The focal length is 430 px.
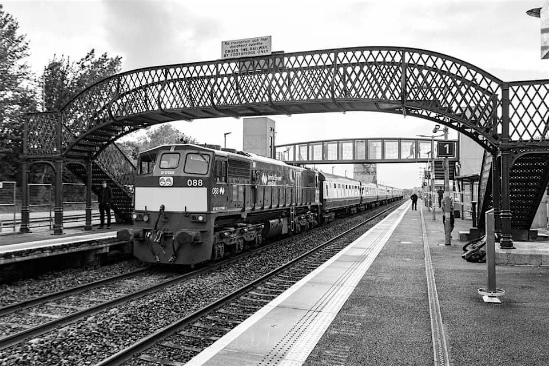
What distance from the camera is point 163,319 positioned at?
7574 mm

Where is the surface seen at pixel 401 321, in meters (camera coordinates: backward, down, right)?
(-7.16, 2.31, 2.13)

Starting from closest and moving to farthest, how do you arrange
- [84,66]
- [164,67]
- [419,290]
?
[419,290] → [164,67] → [84,66]

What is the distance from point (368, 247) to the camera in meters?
16.3

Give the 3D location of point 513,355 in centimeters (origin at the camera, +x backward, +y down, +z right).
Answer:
(-561, 226, 314)

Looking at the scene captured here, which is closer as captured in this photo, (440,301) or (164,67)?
(440,301)

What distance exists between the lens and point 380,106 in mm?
16172

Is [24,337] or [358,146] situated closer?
[24,337]

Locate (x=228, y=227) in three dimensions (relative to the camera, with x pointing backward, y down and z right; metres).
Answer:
(-13.12, 1.38, -1.41)

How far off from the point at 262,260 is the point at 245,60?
8.44m

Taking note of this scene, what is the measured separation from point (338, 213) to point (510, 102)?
21173mm

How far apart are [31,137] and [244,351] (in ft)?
54.4

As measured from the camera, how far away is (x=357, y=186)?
41406 mm

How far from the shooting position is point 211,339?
6.54m

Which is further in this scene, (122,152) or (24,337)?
(122,152)

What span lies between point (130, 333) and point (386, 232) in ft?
57.2

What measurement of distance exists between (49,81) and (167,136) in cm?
2950

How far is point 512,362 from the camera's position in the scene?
539 cm

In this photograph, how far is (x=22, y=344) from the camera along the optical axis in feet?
20.9

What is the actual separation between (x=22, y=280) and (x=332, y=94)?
11669mm

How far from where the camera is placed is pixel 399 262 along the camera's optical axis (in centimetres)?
1294

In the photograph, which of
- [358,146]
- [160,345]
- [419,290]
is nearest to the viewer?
[160,345]

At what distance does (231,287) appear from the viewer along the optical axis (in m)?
9.99
